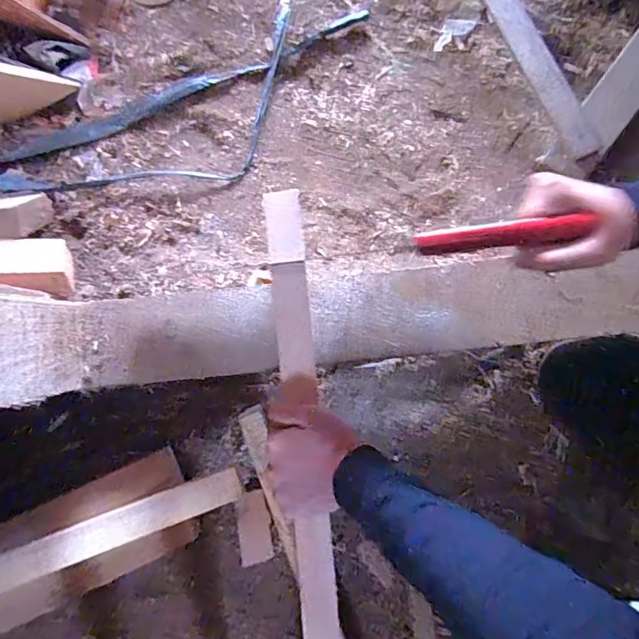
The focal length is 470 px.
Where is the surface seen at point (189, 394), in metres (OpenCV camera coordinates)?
(-0.157, 0.084, 0.569)

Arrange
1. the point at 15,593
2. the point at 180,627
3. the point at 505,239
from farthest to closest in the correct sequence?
the point at 180,627, the point at 15,593, the point at 505,239

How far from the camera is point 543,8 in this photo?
0.665m

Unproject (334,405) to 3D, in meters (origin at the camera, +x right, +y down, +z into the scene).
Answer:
(0.017, 0.095, 0.572)

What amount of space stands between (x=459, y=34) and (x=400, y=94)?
136mm

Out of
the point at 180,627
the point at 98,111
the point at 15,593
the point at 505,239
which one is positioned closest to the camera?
the point at 505,239

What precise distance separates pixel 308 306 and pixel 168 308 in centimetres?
14.8

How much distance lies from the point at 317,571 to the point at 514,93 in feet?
2.156

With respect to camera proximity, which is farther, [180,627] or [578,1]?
[578,1]

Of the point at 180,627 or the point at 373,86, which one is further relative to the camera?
the point at 373,86

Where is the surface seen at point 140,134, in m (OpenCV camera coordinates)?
(-0.255, -0.265, 0.620)

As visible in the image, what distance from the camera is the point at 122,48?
24.97 inches

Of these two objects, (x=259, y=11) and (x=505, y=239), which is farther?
(x=259, y=11)

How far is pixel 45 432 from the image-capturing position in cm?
53.8

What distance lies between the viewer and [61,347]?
1.467 ft

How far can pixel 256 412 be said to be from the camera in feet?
1.800

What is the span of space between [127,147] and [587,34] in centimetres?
69.1

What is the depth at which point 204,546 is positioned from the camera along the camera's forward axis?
0.552m

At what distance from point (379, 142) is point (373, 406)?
36.1 cm

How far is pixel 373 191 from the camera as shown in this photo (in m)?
0.631

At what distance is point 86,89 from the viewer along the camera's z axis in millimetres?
617

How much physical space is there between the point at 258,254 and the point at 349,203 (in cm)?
14.5

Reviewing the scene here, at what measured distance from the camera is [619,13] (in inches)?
25.83
